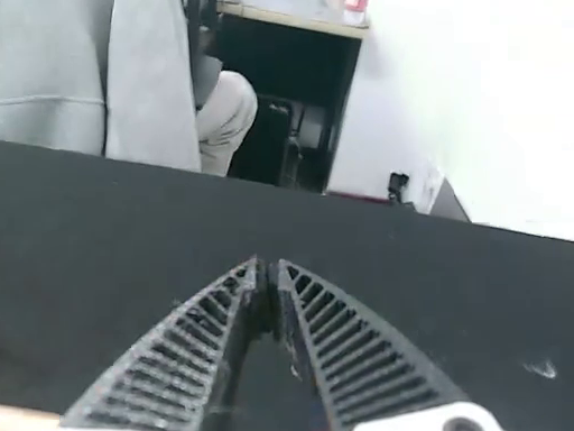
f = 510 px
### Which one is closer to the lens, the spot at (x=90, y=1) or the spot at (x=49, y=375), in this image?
spot at (x=49, y=375)

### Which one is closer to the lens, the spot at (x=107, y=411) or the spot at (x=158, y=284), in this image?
spot at (x=107, y=411)

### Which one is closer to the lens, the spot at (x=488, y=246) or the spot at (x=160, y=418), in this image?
spot at (x=160, y=418)

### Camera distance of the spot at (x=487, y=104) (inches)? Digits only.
59.6

